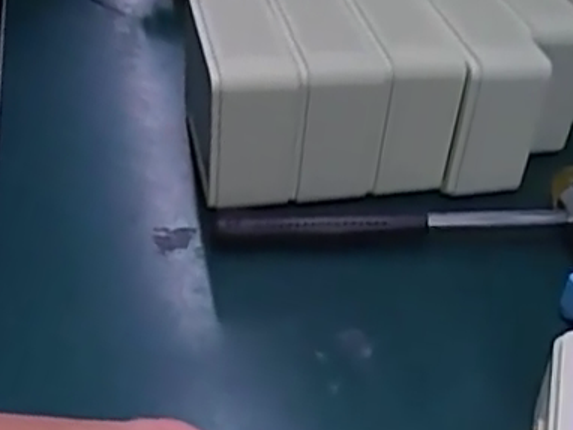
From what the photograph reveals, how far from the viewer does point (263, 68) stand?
52.7cm

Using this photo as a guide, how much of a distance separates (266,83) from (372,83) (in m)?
0.066

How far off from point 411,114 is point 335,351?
181 mm

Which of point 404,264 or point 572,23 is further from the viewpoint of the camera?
point 572,23

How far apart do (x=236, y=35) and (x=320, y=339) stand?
0.207m

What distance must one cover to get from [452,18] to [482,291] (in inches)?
7.46

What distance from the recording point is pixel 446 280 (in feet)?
1.851

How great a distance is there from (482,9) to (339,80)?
0.147 meters

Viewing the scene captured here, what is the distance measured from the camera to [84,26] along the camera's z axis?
85.8cm

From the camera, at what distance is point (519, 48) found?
0.573 m

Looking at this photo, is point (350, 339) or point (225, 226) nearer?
point (350, 339)

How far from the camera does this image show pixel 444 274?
0.565 metres

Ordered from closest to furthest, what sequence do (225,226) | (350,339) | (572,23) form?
(350,339) < (225,226) < (572,23)

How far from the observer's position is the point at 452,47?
0.568 m

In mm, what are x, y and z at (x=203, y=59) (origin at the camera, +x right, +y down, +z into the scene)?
(-52, -97, 538)

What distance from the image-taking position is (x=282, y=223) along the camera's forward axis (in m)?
0.551

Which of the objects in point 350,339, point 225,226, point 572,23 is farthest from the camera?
point 572,23

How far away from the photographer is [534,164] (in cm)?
65.4

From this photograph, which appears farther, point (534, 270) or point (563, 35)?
point (563, 35)

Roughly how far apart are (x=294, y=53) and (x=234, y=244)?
0.125m

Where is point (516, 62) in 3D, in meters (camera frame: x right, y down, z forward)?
(0.148, -0.098, 0.563)

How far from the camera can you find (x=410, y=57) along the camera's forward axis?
0.566 metres

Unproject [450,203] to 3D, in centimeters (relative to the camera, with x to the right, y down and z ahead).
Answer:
(10.9, -0.8, 58.2)
